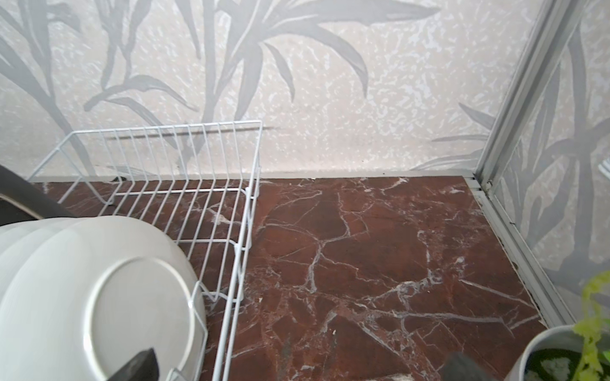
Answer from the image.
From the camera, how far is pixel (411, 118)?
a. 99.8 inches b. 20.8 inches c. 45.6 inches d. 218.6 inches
b
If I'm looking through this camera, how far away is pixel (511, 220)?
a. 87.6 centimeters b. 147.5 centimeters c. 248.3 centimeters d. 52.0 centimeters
d
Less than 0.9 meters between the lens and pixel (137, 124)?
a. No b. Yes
b
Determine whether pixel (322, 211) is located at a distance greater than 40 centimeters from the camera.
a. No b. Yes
b
